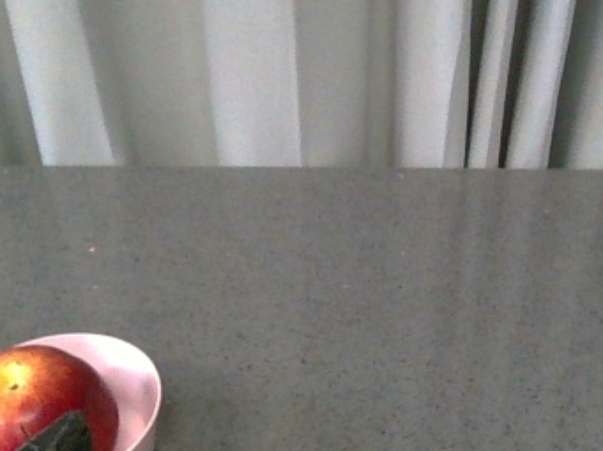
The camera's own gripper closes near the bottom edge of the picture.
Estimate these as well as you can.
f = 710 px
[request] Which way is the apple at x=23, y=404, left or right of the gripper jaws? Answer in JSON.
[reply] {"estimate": "left"}
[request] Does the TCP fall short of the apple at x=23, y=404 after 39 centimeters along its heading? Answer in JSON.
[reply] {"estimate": false}
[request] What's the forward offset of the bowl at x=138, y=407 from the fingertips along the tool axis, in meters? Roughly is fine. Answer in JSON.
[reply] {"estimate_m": 0.23}
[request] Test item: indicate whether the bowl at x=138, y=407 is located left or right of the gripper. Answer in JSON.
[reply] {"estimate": "left"}
